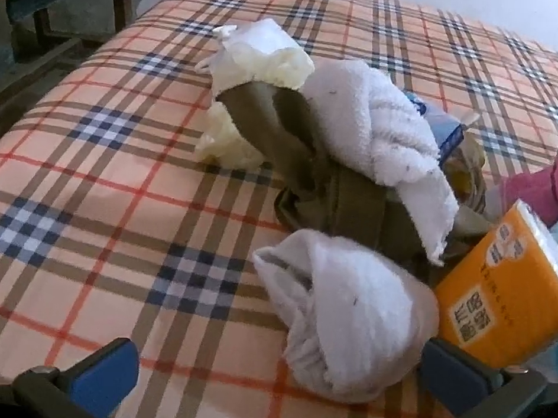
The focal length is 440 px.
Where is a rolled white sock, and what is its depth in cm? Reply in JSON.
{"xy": [343, 311], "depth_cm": 15.5}
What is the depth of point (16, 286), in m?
0.187
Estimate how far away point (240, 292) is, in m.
0.208
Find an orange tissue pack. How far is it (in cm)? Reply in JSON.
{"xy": [514, 287], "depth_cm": 14.8}
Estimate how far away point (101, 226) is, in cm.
22.2
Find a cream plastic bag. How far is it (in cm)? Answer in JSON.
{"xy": [254, 69], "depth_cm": 26.3}
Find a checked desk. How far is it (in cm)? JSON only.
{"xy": [47, 216], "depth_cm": 21.8}
